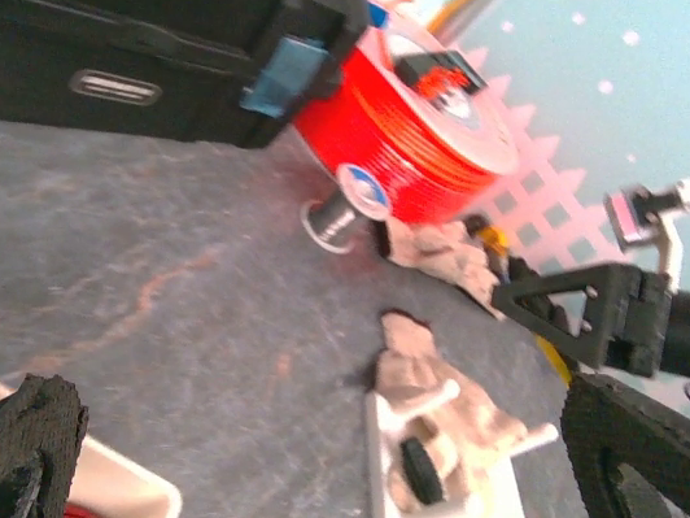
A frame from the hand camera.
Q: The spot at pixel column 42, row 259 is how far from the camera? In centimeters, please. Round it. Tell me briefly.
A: Maybe 31 centimetres.
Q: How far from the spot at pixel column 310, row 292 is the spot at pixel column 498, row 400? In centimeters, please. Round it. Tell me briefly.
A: About 25 centimetres, straight-line.
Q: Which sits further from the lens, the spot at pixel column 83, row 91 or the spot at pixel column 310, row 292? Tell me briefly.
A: The spot at pixel column 310, row 292 is further away.
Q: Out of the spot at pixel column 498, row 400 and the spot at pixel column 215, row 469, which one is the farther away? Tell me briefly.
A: Probably the spot at pixel column 498, row 400.
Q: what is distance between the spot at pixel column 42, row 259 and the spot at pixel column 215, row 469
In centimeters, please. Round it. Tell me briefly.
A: Best guess: 17 centimetres.
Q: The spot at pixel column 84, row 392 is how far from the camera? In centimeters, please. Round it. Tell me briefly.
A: Approximately 28 centimetres.
